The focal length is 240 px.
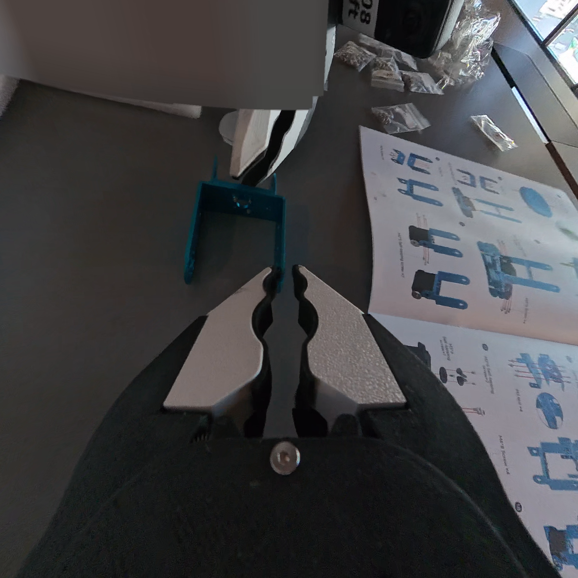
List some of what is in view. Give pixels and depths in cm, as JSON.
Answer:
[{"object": "open manual", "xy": [469, 265], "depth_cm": 19.9}, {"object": "bracket", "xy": [237, 209], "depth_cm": 17.3}]

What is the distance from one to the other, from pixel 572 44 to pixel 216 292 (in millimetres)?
4911

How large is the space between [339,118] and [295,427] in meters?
0.284

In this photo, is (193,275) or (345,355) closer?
(345,355)

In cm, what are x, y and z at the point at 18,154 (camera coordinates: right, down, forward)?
(-17.3, -8.6, 15.5)

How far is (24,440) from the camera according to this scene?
0.108 meters

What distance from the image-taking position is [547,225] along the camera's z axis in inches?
10.23

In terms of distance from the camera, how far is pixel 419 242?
0.650 ft

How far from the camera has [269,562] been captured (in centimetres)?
3.8

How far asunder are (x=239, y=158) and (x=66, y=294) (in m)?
0.122

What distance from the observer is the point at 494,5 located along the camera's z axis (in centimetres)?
53.3

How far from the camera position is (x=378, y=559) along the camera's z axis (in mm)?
38

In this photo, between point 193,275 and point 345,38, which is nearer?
point 193,275

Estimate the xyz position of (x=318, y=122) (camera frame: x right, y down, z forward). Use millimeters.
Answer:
(29, -165, 241)

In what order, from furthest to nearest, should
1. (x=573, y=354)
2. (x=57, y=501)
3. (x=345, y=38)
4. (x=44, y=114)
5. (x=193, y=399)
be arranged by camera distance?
(x=345, y=38) → (x=573, y=354) → (x=44, y=114) → (x=57, y=501) → (x=193, y=399)

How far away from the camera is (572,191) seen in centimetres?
31.4

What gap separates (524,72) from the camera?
430 millimetres

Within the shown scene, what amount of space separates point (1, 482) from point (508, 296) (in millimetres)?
324
